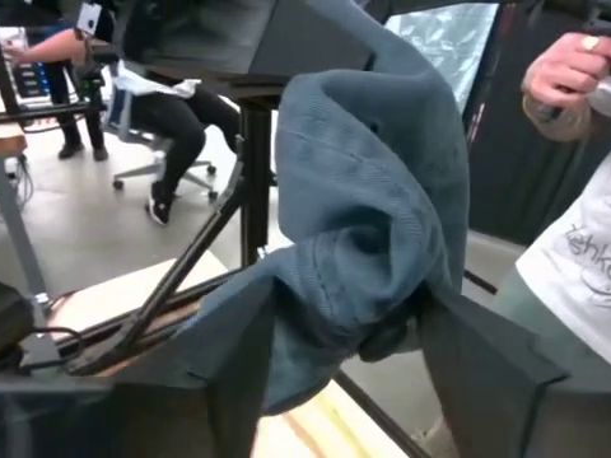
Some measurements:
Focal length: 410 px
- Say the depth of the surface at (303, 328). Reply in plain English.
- Maybe 4.4 in.
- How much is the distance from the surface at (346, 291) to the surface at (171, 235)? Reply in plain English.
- Close to 89.3 in.
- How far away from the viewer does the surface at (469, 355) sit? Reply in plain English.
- The depth is 3.0 in.
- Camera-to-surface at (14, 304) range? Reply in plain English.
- 18.8 in, roughly.
